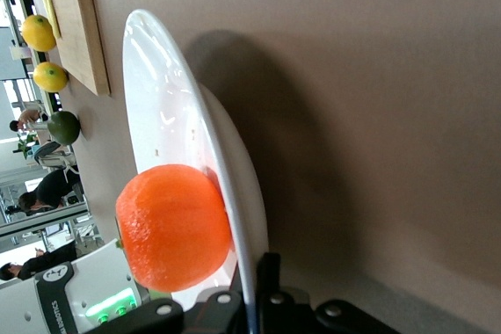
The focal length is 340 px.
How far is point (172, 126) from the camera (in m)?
0.23
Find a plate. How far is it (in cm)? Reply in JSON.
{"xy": [180, 125], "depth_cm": 22.5}
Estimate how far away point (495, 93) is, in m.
0.09
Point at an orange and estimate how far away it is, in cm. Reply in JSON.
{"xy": [172, 220], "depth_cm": 16.6}
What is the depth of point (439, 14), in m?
0.10
